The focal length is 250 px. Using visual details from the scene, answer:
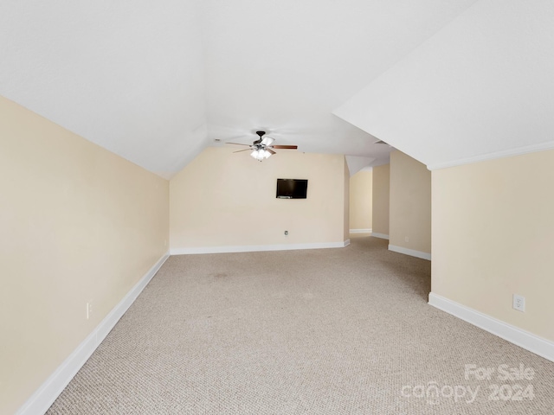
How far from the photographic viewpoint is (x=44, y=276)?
150cm

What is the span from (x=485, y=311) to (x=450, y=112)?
6.40ft

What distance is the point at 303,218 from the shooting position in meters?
6.54

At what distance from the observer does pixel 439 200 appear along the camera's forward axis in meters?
2.98

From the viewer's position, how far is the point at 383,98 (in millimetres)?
2588

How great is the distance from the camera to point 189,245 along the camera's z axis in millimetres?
5883

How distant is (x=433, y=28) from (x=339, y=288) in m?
3.03

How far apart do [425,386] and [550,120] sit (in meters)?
2.10

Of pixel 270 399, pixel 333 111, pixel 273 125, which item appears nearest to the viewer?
pixel 270 399

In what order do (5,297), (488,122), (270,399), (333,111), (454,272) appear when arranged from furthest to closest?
(333,111) > (454,272) > (488,122) > (270,399) > (5,297)

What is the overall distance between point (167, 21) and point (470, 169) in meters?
3.02

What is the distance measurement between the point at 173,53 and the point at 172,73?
0.80ft

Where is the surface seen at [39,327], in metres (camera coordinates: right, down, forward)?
(-1.37, 0.69, 1.44)

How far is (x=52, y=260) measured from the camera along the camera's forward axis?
158 centimetres

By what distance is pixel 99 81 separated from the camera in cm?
154

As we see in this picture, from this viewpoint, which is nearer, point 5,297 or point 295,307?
point 5,297

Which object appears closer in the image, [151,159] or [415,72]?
[415,72]

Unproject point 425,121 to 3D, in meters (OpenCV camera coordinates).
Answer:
(1.48, -0.86, 2.48)

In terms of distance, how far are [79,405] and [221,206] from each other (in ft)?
15.5

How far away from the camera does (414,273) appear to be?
4344 mm

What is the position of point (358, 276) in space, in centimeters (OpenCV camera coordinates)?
(136, 115, 415)

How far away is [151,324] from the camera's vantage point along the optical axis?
2.50 m

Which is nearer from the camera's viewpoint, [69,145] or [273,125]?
[69,145]
